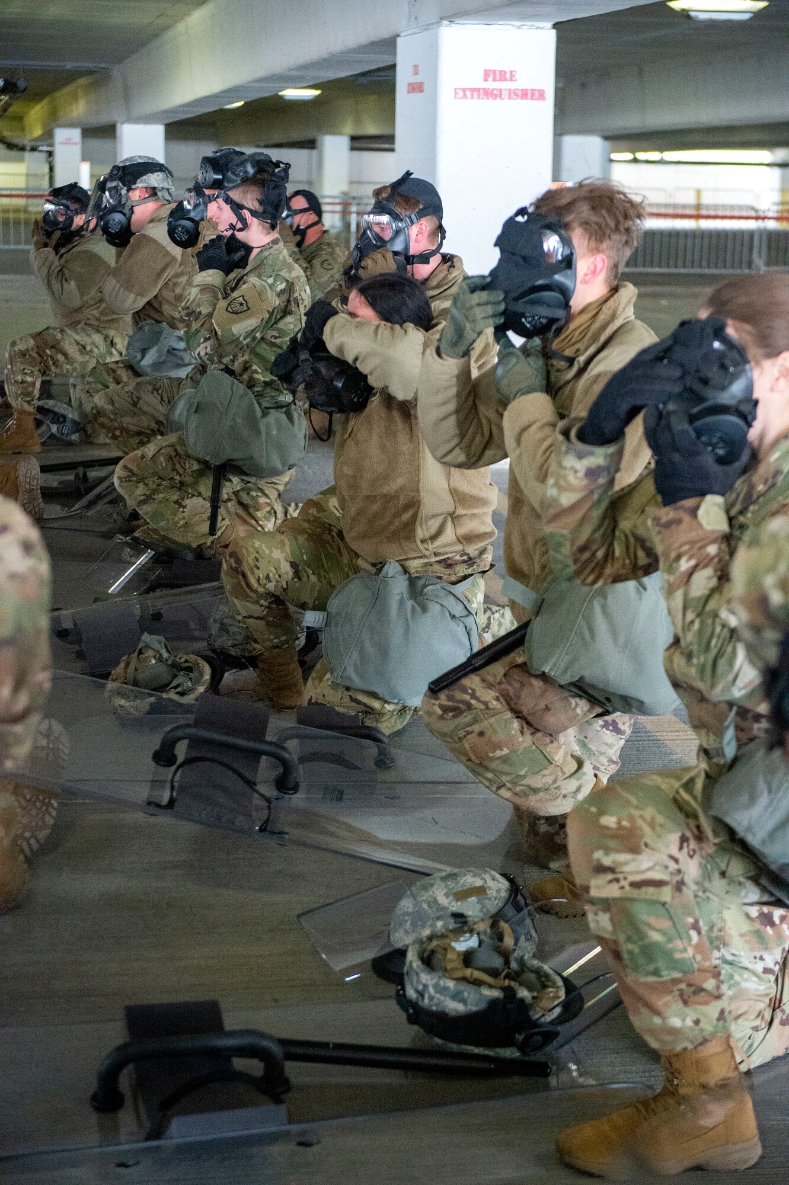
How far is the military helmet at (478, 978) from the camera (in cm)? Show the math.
Edge pixels: (397, 999), (583, 1000)
Actual span ≈ 35.0 cm
Apparent span = √((583 − 397)² + (1000 − 999)²) = 186 px
Focal length ≈ 1270 px
Depth = focal length × actual span / apparent span = 1270 × 35.0 / 186 = 239.0 cm
